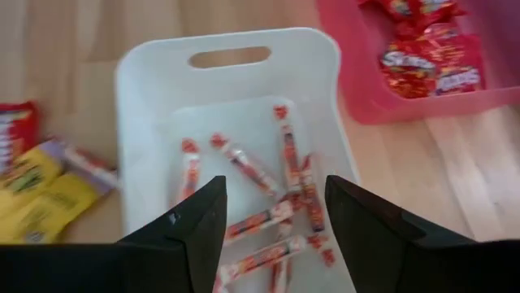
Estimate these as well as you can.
[request] To slide the yellow wrapper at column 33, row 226 to the horizontal centre of the photo, which way should it move, left or right?
[reply] Right
[request] If the gripper visits the yellow wrapper and then comes home, is the homeward part of the trip rightward as seen from the wrist camera?
[reply] Yes
